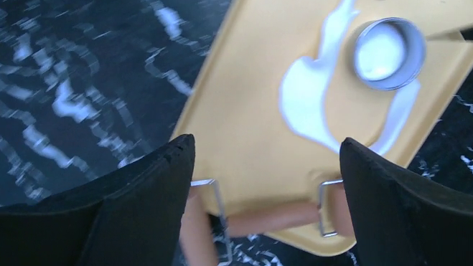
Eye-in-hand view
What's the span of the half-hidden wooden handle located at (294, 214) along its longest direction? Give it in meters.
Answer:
Around 0.089 meters long.
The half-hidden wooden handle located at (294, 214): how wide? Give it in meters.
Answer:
0.023 meters wide.
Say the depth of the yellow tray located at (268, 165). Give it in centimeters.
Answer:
It's roughly 31.5 centimeters from the lens.
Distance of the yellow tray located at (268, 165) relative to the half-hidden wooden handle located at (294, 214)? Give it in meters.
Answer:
I get 0.053 meters.
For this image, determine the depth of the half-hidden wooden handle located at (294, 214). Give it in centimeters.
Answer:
Estimated at 30.1 centimeters.
